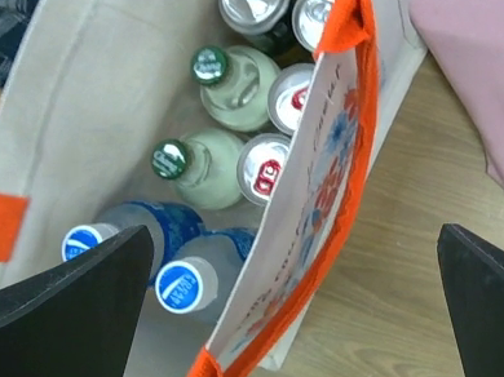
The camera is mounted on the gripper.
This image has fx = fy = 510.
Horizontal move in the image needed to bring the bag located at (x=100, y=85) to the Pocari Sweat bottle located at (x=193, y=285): right.
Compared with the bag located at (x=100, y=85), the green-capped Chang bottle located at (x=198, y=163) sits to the right in the photo.
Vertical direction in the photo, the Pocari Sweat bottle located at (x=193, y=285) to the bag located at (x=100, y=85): up.
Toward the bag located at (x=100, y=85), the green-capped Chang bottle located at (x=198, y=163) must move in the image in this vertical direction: up.
